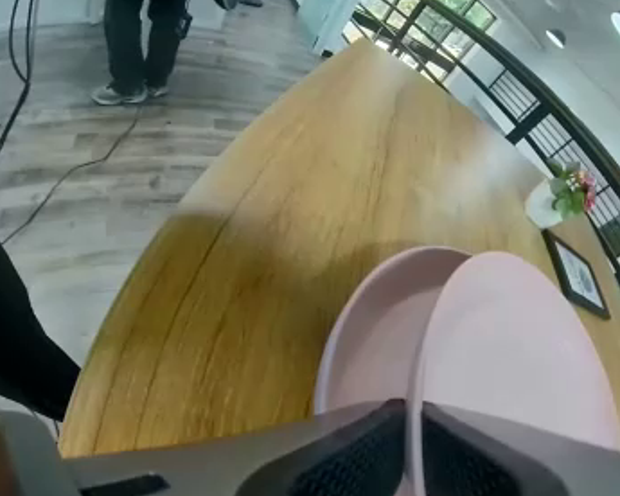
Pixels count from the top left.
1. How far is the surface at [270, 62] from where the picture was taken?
around 203.8 cm
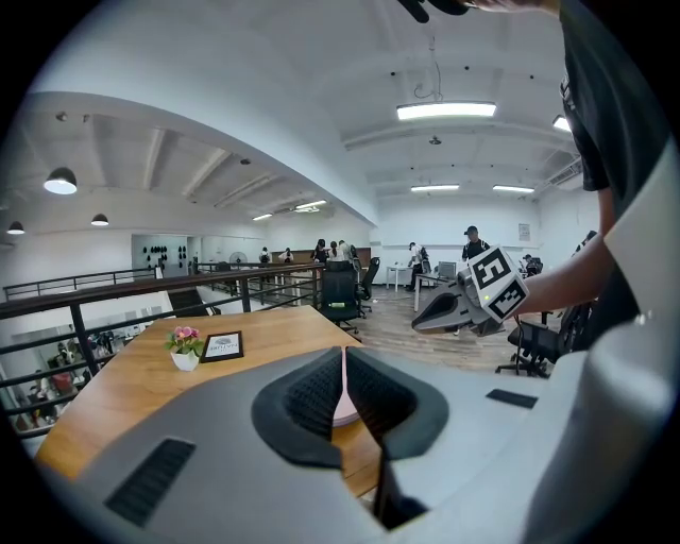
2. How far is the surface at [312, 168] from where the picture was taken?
around 197.3 cm
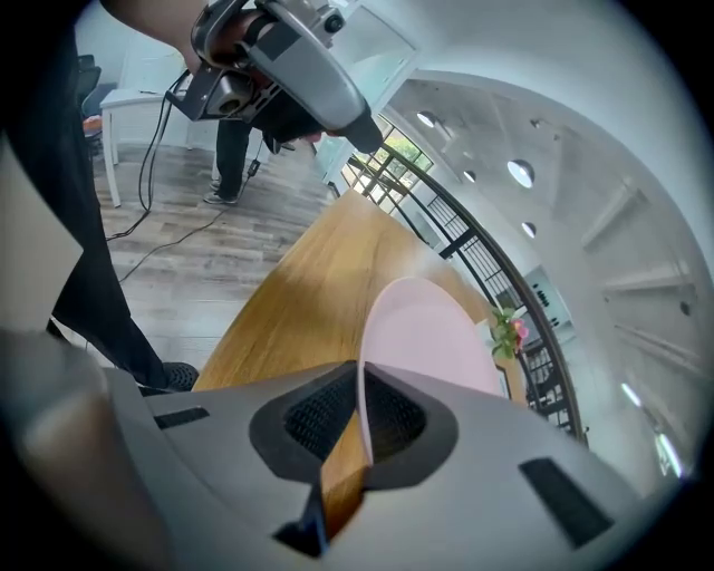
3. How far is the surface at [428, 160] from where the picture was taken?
around 500.7 cm
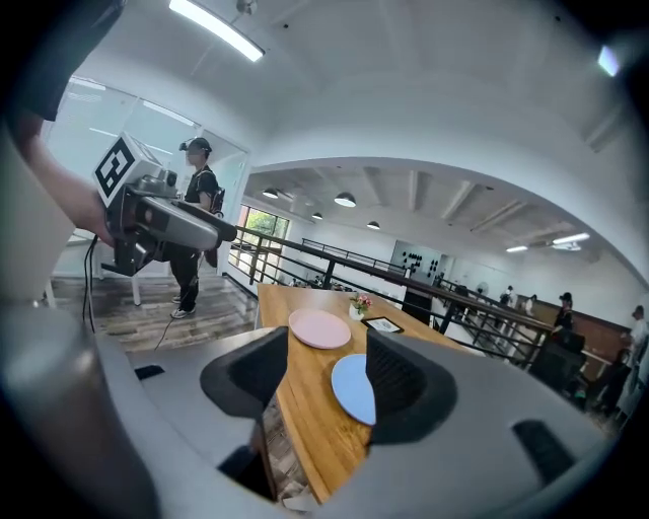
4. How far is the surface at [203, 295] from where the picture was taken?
around 174.6 cm
